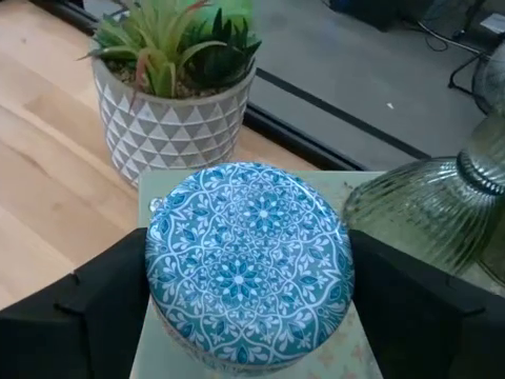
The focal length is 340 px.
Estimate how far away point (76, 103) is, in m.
0.392
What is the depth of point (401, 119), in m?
1.853
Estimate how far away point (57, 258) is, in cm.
28.5
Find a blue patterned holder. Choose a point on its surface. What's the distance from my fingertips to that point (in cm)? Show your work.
Where the fingertips would meet: at (253, 247), depth ≈ 10.9 cm
Blue patterned holder: at (249, 268), depth ≈ 9.1 cm
Forward = object depth − fingertip depth = 9.1 − 10.9 = -1.8 cm
Right of the fingertips ≈ -0.3 cm
Down from the fingertips ≈ 0.3 cm
Total distance = √(forward² + right² + down²) = √((-1.8)² + (-0.3)² + 0.3²) = 1.8 cm
